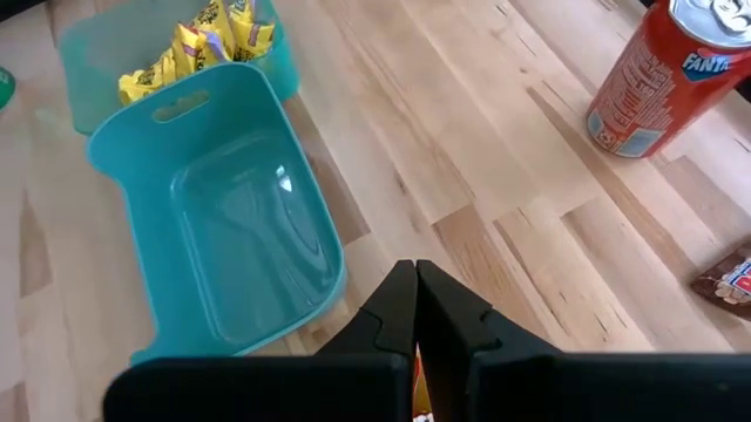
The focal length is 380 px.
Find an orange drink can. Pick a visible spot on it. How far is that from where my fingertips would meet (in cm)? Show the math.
Where the fingertips would meet: pixel (419, 275), depth ≈ 10.9 cm
Orange drink can: pixel (654, 73), depth ≈ 22.2 cm
Ahead = object depth - fingertip depth = 22.2 - 10.9 = 11.3 cm
Right of the fingertips ≈ 15.0 cm
Down from the fingertips ≈ -10.0 cm
Distance = √(ahead² + right² + down²) = √(11.3² + 15.0² + (-10.0)²) = 21.3 cm
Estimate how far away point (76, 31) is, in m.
0.34
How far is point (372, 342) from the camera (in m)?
0.06
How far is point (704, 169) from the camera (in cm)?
29.5
